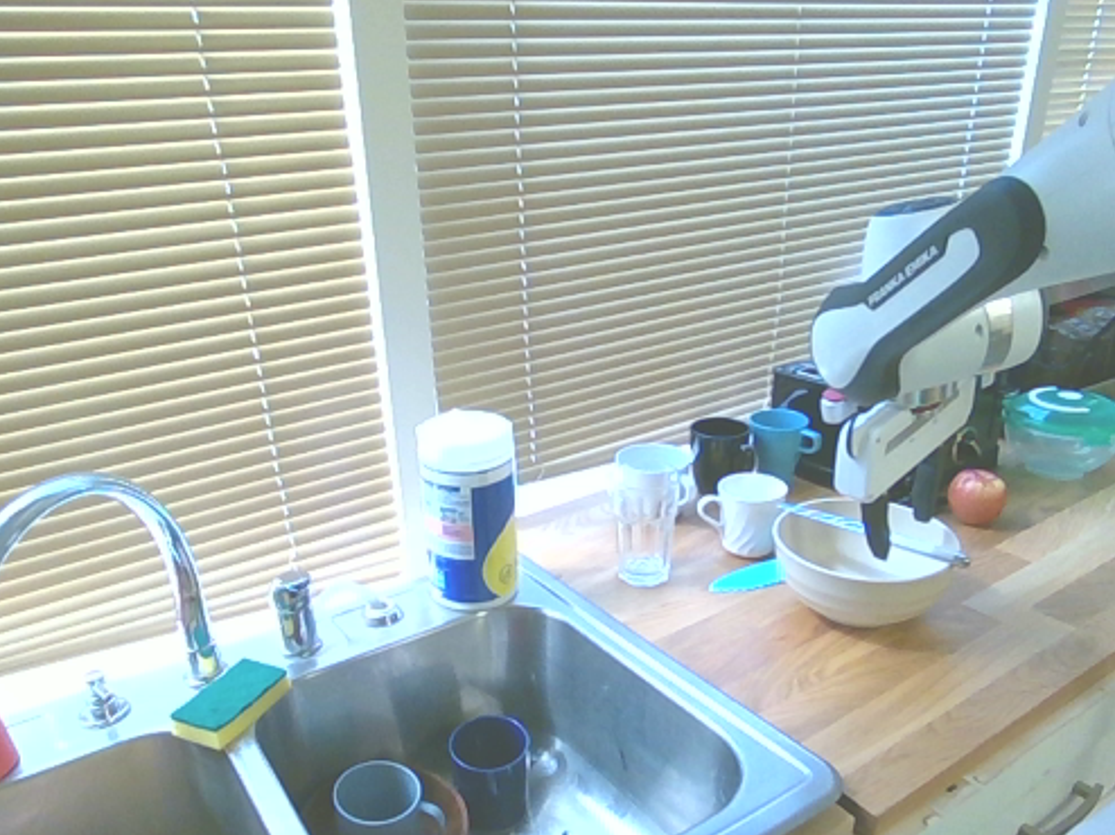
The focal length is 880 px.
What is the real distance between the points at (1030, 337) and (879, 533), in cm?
25.6
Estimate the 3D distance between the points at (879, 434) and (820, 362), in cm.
13.2
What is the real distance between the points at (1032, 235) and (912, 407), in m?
0.31
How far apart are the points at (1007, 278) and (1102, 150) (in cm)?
8.5
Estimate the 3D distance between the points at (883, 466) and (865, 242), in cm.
20.3
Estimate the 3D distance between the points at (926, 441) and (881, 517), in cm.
8.7
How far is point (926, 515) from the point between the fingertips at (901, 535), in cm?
4.0
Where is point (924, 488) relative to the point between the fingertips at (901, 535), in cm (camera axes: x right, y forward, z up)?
2.3, -0.1, 5.0
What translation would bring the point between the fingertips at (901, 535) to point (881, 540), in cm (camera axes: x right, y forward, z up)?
-4.1, -4.4, -0.2
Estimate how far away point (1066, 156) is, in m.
0.49
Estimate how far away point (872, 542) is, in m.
0.89
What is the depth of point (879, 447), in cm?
80.0
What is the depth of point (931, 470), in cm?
90.4
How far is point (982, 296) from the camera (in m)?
0.56
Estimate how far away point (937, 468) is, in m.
0.91
